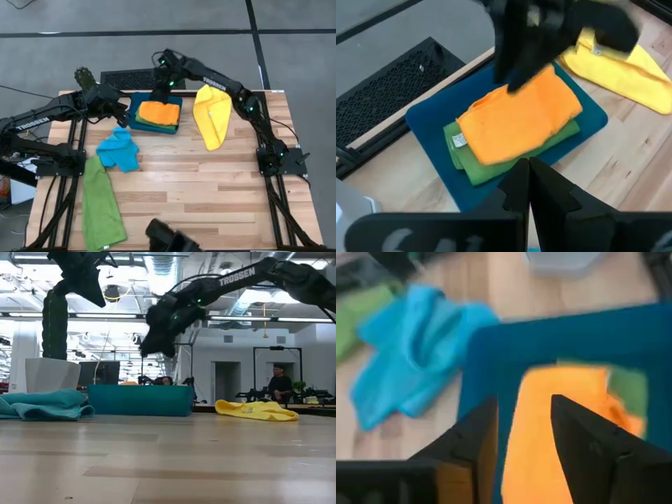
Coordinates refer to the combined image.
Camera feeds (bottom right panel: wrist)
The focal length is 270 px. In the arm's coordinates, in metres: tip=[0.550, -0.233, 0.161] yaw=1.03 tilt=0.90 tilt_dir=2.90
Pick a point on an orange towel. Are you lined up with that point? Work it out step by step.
Orange towel: pixel (542, 430)
Spot straight below the gripper: (571, 456)
Gap right in the image: about -0.014 m
Gap up in the image: about 0.012 m
Image right, in the arm's axes = (cos(yaw), sin(yaw)) = (cos(1.03), sin(1.03)) = (0.515, 0.857)
Image up, in the arm's axes = (-sin(yaw), cos(yaw)) = (-0.857, 0.515)
Move = gap right * image right + gap up * image up = -0.014 * (0.515, 0.857) + 0.012 * (-0.857, 0.515) = (-0.017, -0.006) m
Target = tip + move = (0.550, -0.233) + (-0.017, -0.006) = (0.533, -0.239) m
Distance to move = sqrt((-0.017)^2 + (-0.006)^2) = 0.018 m
Lined up (within 0.02 m)? 0.018 < 0.02, so yes
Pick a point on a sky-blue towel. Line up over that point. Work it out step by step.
Sky-blue towel: pixel (413, 352)
Spot straight below the gripper: (571, 456)
Gap right in the image: about -0.170 m
Gap up in the image: about 0.122 m
Image right, in the arm's axes = (cos(yaw), sin(yaw)) = (cos(1.03), sin(1.03)) = (0.515, 0.857)
Image up, in the arm's axes = (-sin(yaw), cos(yaw)) = (-0.857, 0.515)
Move = gap right * image right + gap up * image up = -0.170 * (0.515, 0.857) + 0.122 * (-0.857, 0.515) = (-0.192, -0.083) m
Target = tip + move = (0.550, -0.233) + (-0.192, -0.083) = (0.358, -0.316) m
Distance to move = sqrt((-0.192)^2 + (-0.083)^2) = 0.209 m
Lined up to begin with (within 0.02 m)? 0.209 >= 0.02, so no
